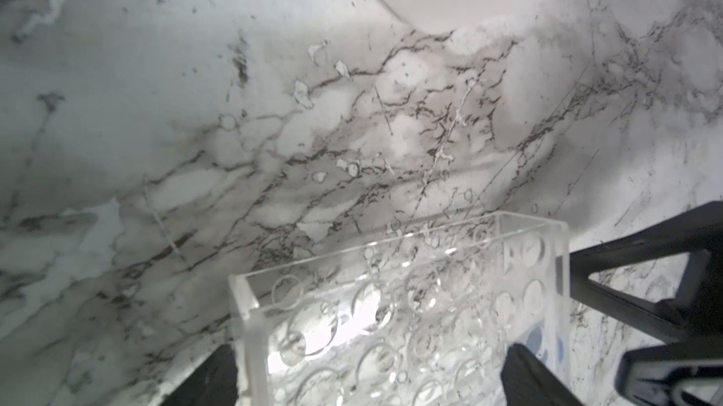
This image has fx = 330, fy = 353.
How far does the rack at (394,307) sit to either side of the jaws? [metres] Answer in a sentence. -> The side-to-side move that centers the gripper on the rack at (394,307) is 0.012 metres right.
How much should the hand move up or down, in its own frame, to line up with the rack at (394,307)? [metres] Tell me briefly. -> Move the gripper 0.023 metres down.
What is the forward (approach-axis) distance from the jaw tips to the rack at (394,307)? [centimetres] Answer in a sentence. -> To be level with the rack at (394,307), the gripper must still advance 4.2 centimetres.
